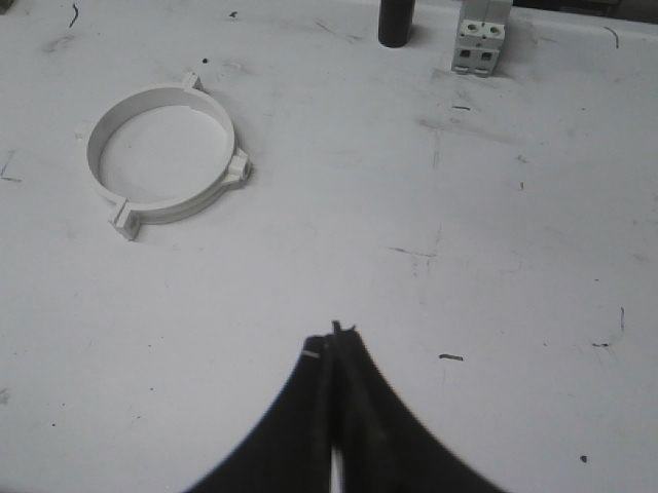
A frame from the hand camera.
What distance is there between pixel [268, 300] and pixel [544, 59] in m? Answer: 0.327
What distance is pixel [268, 300] from the camera at in m? Answer: 0.356
is the camera less than 0.7m away from pixel [594, 149]
Yes or no? Answer: Yes.
What is the Euclidean distance between pixel [161, 279] and pixel [105, 199] in m? Answer: 0.088
